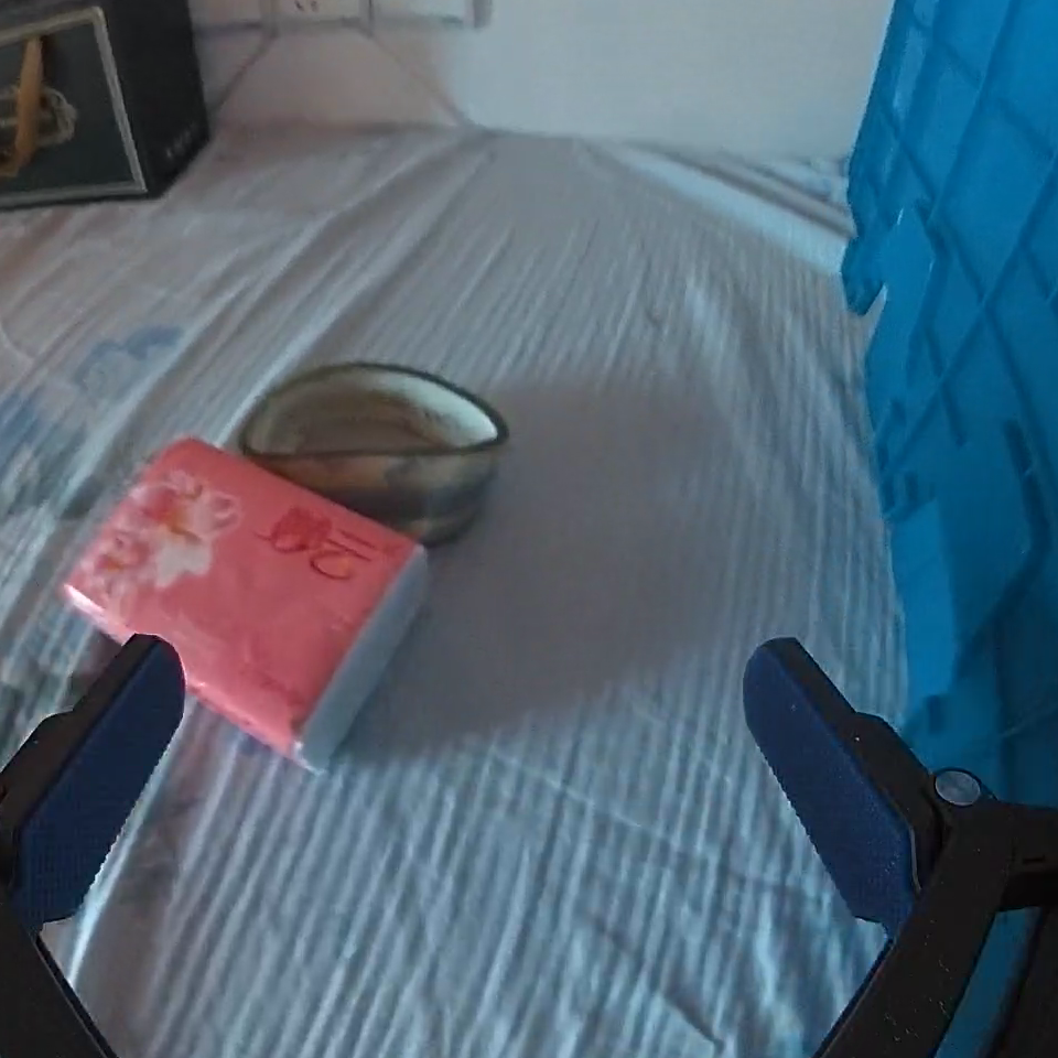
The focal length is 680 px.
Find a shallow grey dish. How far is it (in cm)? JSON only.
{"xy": [358, 459], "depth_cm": 26.5}
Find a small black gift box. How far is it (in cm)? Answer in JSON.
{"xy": [71, 95], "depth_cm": 38.8}
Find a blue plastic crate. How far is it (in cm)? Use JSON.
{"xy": [1026, 369], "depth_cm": 13.3}
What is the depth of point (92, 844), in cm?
7.0
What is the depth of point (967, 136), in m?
0.166
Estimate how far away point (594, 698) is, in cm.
24.4
